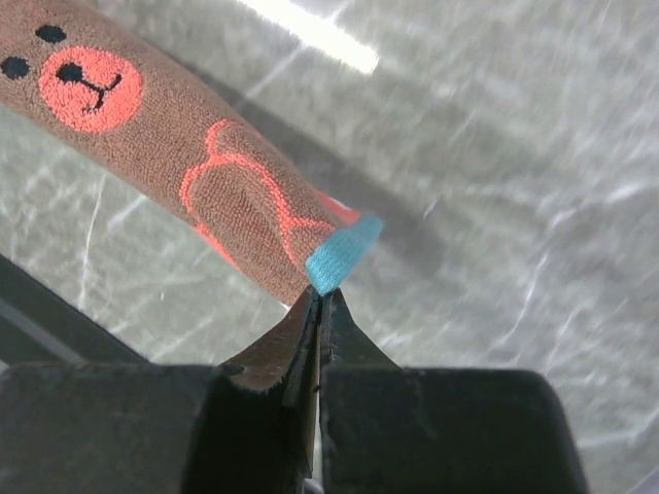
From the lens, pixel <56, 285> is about 413mm away.
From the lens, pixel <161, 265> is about 377mm away.
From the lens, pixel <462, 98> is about 286mm away.
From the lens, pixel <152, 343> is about 400mm away.
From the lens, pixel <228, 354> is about 382mm away.
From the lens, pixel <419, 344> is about 335mm away.
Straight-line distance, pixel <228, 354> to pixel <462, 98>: 299mm.
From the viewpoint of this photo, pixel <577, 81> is 267mm away.
